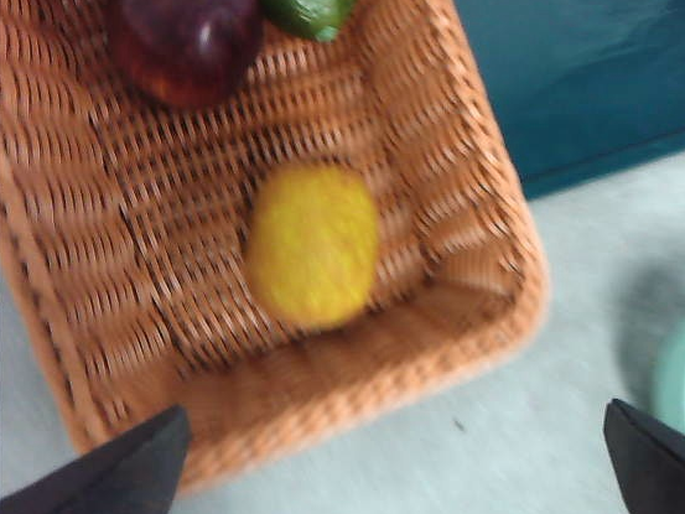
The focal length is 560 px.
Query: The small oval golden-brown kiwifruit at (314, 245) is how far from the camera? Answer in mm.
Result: 231 mm.
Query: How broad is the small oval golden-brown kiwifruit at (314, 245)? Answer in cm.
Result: 5.5 cm.
